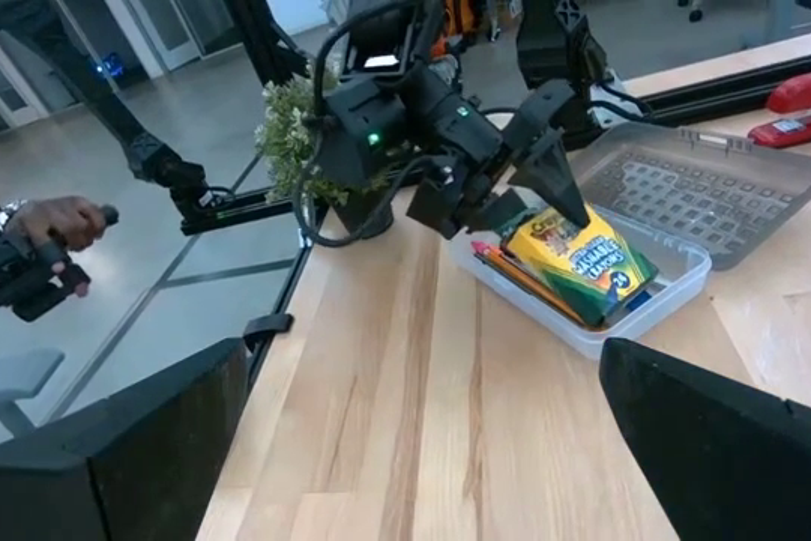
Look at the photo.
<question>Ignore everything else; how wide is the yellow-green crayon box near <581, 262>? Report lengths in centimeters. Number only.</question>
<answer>7.5</answer>
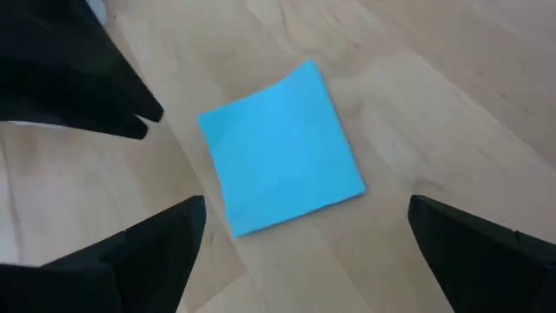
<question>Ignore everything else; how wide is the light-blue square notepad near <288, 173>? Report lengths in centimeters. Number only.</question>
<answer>7.5</answer>
